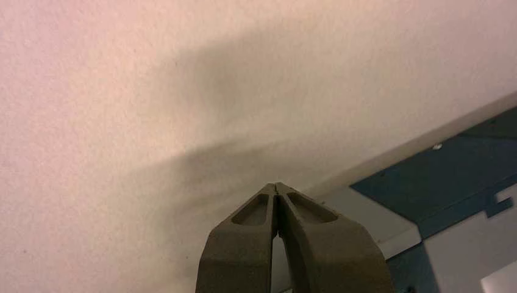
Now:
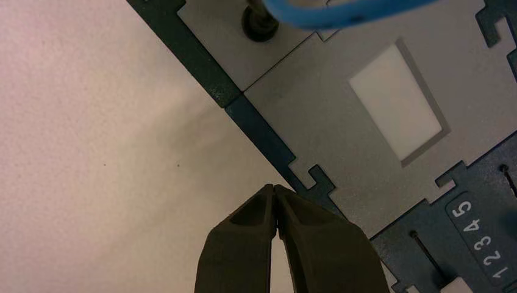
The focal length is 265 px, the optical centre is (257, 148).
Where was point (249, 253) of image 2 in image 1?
on the gripper
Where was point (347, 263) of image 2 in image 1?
on the gripper
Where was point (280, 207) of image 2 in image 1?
on the gripper
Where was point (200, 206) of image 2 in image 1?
out of view
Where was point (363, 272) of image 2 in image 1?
on the gripper
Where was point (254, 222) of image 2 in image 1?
on the gripper
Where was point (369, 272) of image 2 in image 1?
on the gripper
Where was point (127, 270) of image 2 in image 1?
out of view
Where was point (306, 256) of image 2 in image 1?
on the gripper
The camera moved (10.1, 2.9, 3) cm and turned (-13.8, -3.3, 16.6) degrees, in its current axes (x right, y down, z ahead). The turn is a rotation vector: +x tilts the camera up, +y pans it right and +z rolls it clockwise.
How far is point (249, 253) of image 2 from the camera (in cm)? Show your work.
Same point in image 1: it moves with the camera, so can't triangulate
Estimated depth ≈ 7.3 cm
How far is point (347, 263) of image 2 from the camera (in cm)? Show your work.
Same point in image 1: it moves with the camera, so can't triangulate
Estimated depth ≈ 7.0 cm
